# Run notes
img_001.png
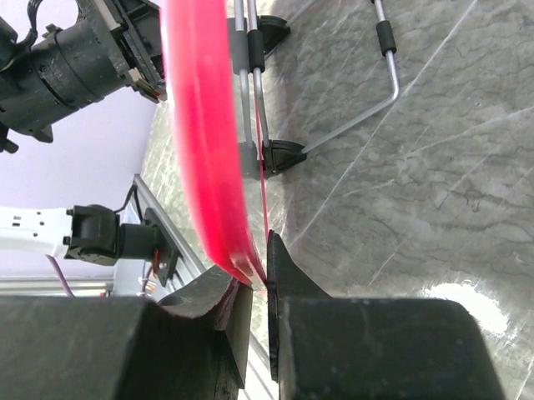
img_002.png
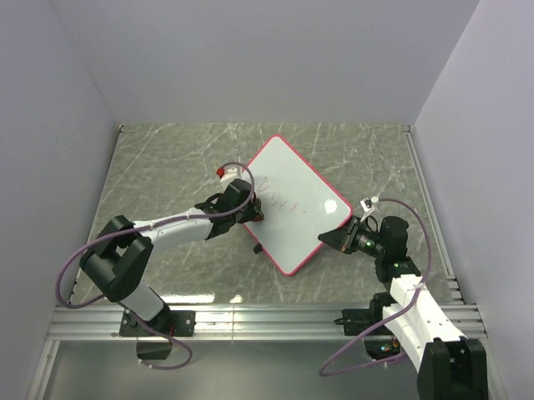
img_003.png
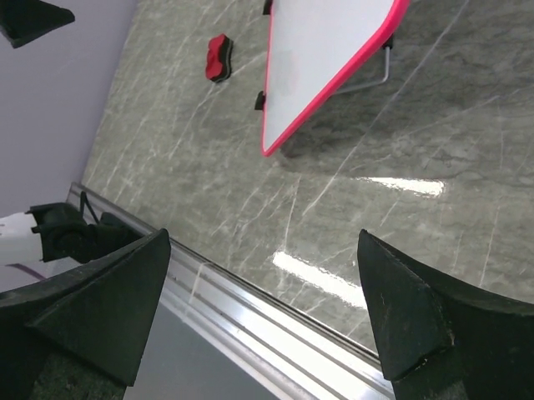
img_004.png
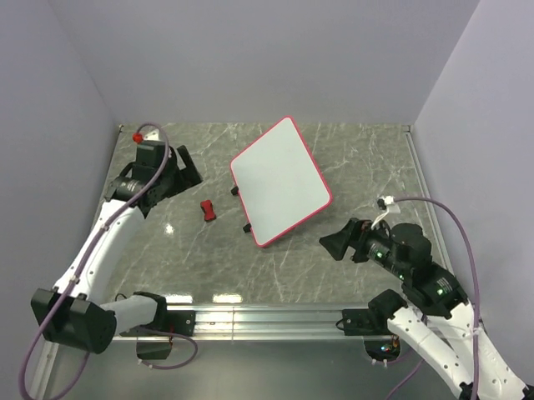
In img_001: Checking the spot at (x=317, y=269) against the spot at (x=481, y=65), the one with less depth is the spot at (x=481, y=65).
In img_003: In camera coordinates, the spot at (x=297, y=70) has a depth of thirty centimetres.
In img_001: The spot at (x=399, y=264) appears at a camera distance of twenty-two centimetres.
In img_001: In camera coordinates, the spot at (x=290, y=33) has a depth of thirty-six centimetres.
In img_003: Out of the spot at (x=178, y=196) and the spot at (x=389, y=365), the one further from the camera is the spot at (x=178, y=196).
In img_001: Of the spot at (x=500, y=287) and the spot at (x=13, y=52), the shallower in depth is the spot at (x=500, y=287).
